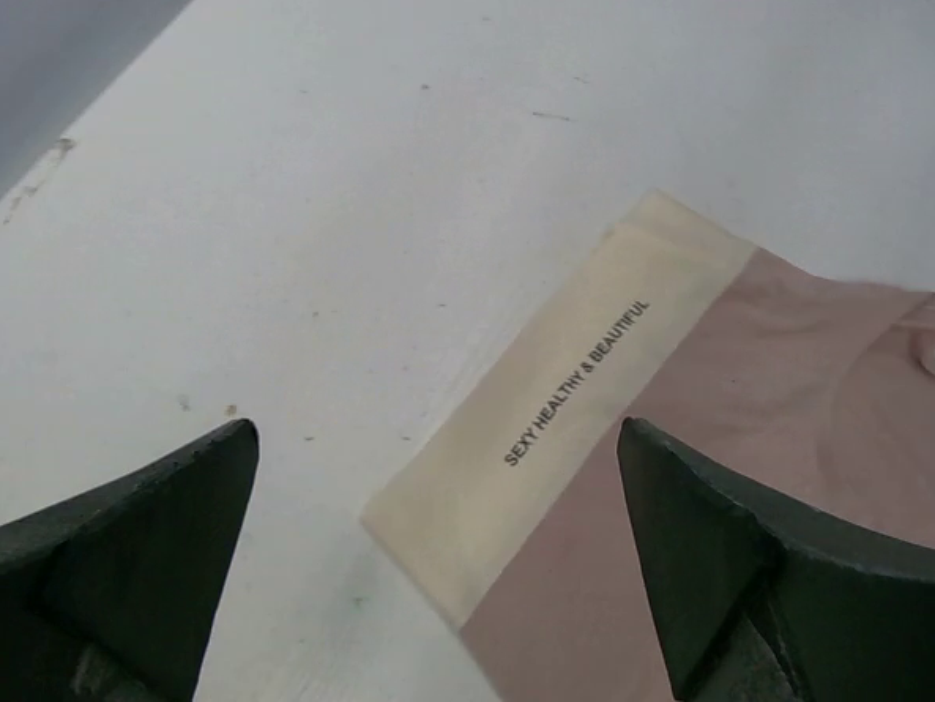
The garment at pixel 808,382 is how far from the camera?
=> 35.4 centimetres
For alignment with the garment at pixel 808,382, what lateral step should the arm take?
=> right 20.3 centimetres
